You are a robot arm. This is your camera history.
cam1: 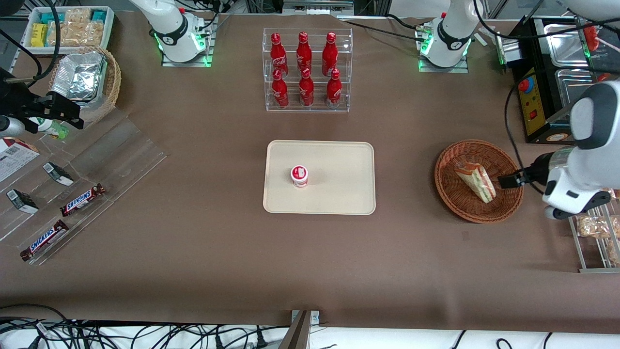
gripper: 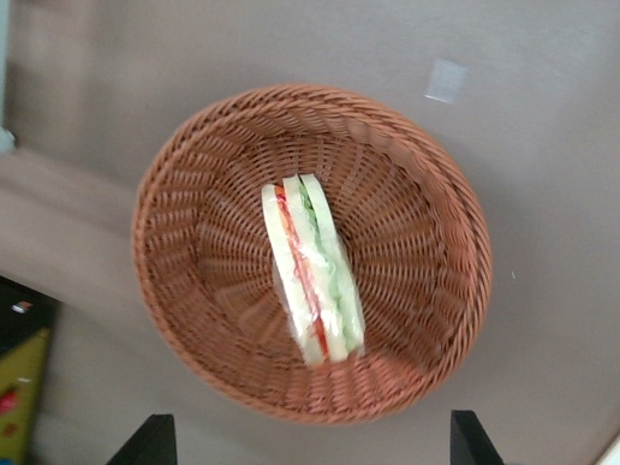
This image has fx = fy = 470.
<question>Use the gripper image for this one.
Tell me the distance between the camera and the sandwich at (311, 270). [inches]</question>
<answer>Looks like 13 in.</answer>
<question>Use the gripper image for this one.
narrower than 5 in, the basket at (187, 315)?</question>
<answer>no</answer>
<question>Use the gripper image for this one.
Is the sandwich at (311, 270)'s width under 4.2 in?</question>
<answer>yes</answer>
